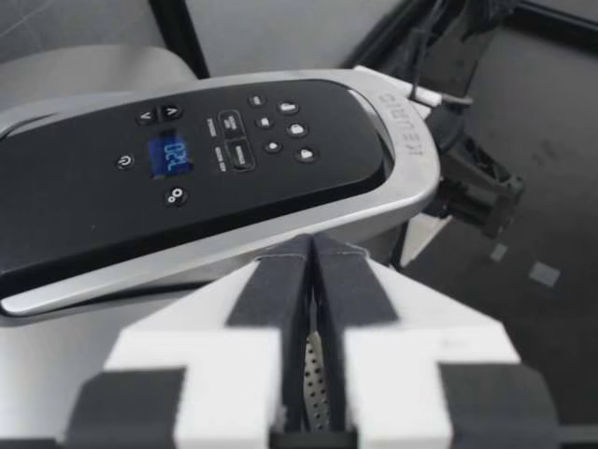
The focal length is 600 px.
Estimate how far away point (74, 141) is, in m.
0.273
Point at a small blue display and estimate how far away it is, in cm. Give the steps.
Location: (169, 153)
Edges: (149, 158), (188, 151)
Size in the image = sqrt((188 - 149)^2 + (158 - 151)^2) = 40 px
Physical size ≈ 1.7 cm
Depth = focal length * physical size / size in the image = 600 * 1.7 / 40 = 25.5 cm
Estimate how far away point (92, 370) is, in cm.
21.7
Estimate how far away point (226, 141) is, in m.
0.268
